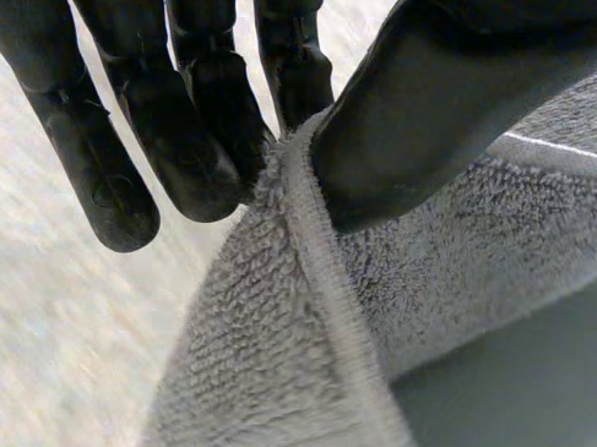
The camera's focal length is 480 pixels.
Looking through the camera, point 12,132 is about 51.0 cm away.
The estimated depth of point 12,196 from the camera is 49.8 cm.
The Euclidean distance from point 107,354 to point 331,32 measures 57.5 cm.
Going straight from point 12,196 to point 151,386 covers 25.9 cm.
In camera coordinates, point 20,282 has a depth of 48.6 cm.
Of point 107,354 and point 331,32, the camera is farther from point 331,32.
